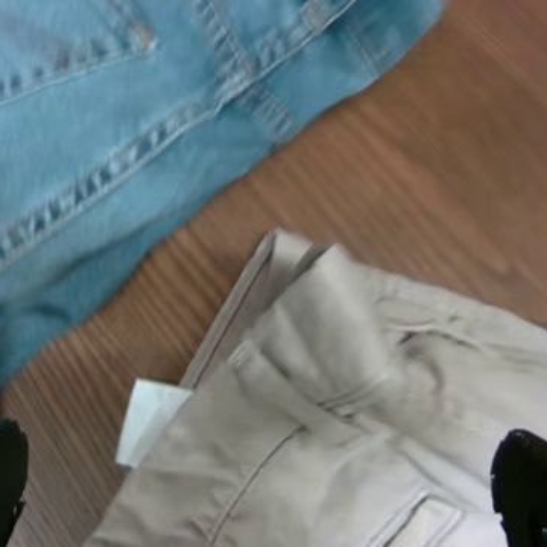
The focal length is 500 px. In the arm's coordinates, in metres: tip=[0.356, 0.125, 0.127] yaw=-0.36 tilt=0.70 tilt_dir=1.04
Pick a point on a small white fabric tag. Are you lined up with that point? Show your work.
Small white fabric tag: at (157, 401)
Spot straight below the gripper: (220, 417)
Error right in the image ≈ -0.028 m
Error up in the image ≈ 0.007 m
Image right, in the arm's axes = (cos(yaw), sin(yaw)) = (cos(-0.36), sin(-0.36)) = (0.936, -0.352)
Image up, in the arm's axes = (-sin(yaw), cos(yaw)) = (0.352, 0.936)
Move = error right × image right + error up × image up = -0.028 × (0.936, -0.352) + 0.007 × (0.352, 0.936) = (-0.024, 0.016) m
Goal = tip + move = (0.356, 0.125) + (-0.024, 0.016) = (0.332, 0.141) m
Length of the move = √((-0.024)² + 0.016²) = 0.029 m
Lined up (within 0.02 m)? 0.029 ≥ 0.02, so no
